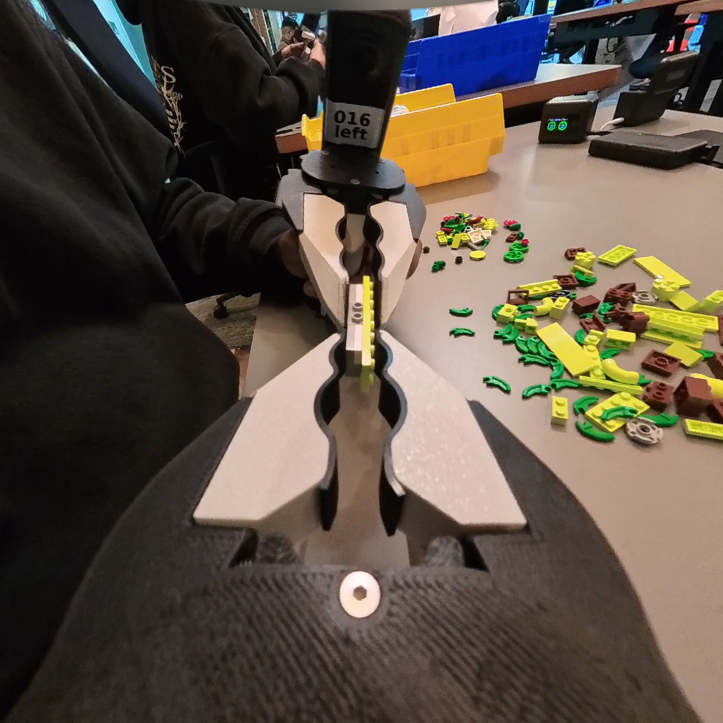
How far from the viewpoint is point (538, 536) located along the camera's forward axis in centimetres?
6.1

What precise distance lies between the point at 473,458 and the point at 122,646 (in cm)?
6.8

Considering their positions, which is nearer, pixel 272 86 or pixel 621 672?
pixel 621 672

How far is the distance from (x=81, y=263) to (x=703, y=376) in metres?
0.373

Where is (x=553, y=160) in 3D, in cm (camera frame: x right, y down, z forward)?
(30.8, -32.2, 53.6)

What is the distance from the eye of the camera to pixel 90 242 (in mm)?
199

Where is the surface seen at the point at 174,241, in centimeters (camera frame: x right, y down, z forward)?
(-19.9, -12.9, 35.9)

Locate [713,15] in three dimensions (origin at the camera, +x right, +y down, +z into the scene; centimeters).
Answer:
(163.2, -160.3, 155.3)

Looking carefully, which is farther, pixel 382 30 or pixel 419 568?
pixel 382 30

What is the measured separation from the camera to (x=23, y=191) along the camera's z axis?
0.549ft

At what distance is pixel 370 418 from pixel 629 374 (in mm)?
163

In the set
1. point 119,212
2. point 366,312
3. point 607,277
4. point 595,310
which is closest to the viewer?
point 366,312

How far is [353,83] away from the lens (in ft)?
0.661

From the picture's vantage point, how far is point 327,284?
0.560 ft

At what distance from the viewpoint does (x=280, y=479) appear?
0.071 m

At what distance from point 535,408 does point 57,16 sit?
1.254 metres

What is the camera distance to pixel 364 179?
222 mm

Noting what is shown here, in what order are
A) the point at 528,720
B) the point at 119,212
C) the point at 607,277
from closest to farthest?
1. the point at 528,720
2. the point at 119,212
3. the point at 607,277

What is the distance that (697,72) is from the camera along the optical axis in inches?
71.21

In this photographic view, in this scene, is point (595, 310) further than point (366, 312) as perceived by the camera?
Yes

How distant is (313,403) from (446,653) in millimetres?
60

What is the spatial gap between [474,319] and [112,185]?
0.943 feet

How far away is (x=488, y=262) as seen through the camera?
344mm
